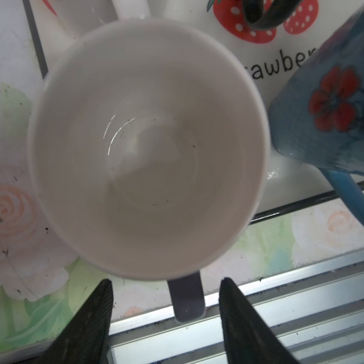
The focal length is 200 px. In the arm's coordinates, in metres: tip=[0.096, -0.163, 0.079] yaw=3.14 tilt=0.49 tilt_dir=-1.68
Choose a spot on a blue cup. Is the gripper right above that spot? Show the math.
Blue cup: pixel (349, 110)
Going straight down, the gripper lands at: (160, 244)
Error right in the picture ≈ 0.072 m
Error up in the picture ≈ 0.073 m
Picture right, in the arm's axes = (cos(yaw), sin(yaw)) = (cos(3.14), sin(3.14)) = (-1.000, 0.002)
Picture up, in the arm's axes = (-sin(yaw), cos(yaw)) = (-0.002, -1.000)
Move = error right * picture right + error up * picture up = 0.072 * (-1.000, 0.002) + 0.073 * (-0.002, -1.000) = (-0.072, -0.073) m
Goal = tip + move = (0.096, -0.163) + (-0.072, -0.073) = (0.024, -0.236) m
Length of the move = sqrt((-0.072)^2 + (-0.073)^2) = 0.103 m
Lined up (within 0.02 m)? 0.103 >= 0.02, so no
